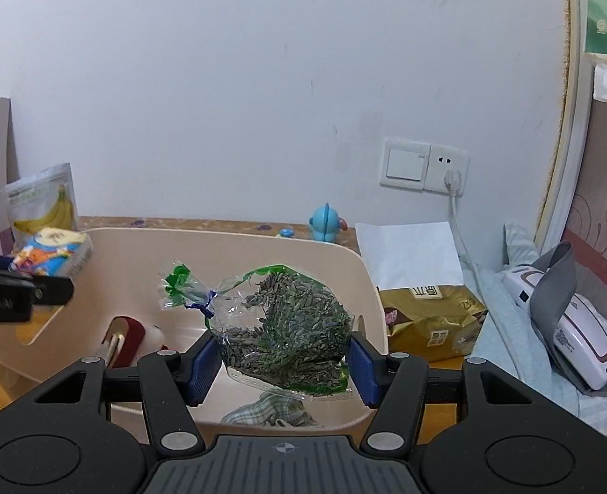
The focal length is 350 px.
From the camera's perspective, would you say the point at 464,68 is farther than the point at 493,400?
Yes

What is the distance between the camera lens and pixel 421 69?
53.1 centimetres

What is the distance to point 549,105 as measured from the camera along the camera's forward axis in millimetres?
542

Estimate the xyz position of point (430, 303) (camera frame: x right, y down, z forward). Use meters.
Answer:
(0.129, 0.056, 0.334)

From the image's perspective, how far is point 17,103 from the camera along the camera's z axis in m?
0.517

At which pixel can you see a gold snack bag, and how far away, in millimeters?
(431, 318), 319 millimeters

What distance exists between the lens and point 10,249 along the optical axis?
0.577 meters

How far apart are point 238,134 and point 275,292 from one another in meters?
0.511

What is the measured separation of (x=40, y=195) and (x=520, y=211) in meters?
0.894

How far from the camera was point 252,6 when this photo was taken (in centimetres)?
48.1

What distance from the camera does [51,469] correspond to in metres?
0.038

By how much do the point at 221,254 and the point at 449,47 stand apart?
528 mm

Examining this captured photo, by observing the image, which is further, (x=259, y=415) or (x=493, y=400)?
(x=259, y=415)

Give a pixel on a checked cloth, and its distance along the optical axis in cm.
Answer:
(269, 412), 24.2 cm

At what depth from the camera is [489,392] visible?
78mm

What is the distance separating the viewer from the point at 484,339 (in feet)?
1.230

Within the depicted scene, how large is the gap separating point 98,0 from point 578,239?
104.2 centimetres

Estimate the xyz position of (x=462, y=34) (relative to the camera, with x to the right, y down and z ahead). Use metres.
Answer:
(0.288, -0.381, 0.495)

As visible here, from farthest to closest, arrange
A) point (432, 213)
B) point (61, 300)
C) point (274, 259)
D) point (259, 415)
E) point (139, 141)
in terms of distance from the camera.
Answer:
point (432, 213) > point (139, 141) > point (274, 259) > point (259, 415) > point (61, 300)
